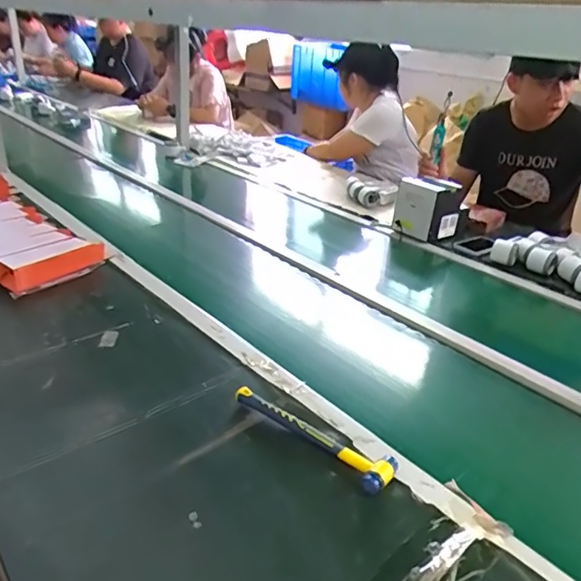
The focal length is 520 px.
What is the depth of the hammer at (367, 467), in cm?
69.8
